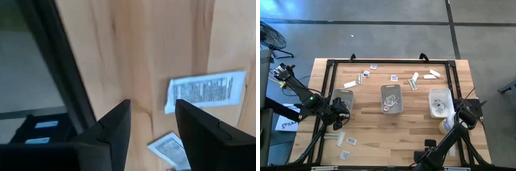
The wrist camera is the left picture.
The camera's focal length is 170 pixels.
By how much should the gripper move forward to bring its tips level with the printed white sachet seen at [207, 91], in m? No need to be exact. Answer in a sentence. Along where the gripper points, the separation between its tips and the printed white sachet seen at [207, 91] is 0.03 meters.
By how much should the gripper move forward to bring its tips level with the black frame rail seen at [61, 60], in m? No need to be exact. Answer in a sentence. Along where the gripper points, the separation between its tips and the black frame rail seen at [61, 60] is 0.02 meters.
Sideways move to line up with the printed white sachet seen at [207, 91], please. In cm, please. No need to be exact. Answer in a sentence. The TCP must translate sideways to align with the printed white sachet seen at [207, 91], by 4 centimeters right.
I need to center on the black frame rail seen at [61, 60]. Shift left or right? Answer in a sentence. The black frame rail seen at [61, 60] is positioned to the gripper's left.
